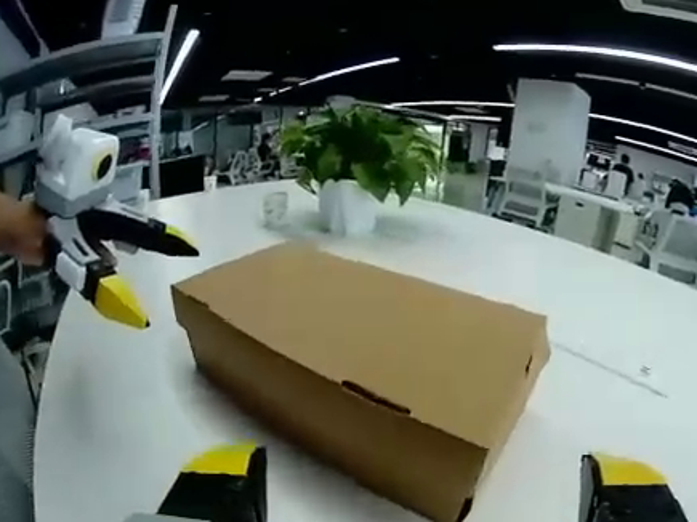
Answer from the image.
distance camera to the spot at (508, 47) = 3.346 m.
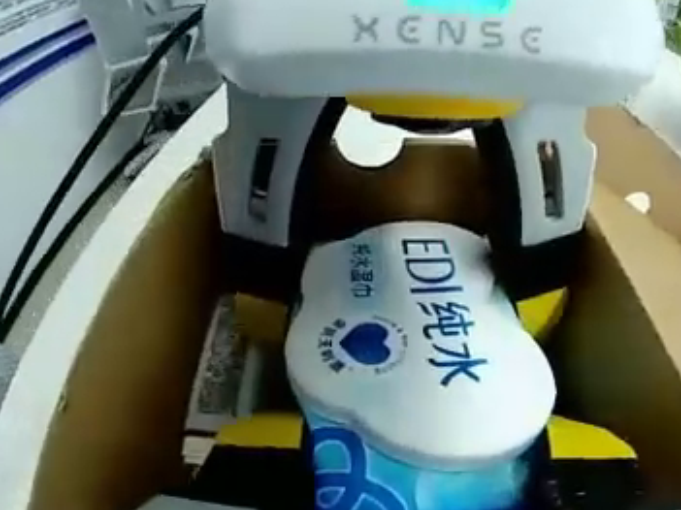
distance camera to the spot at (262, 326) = 0.145 m.
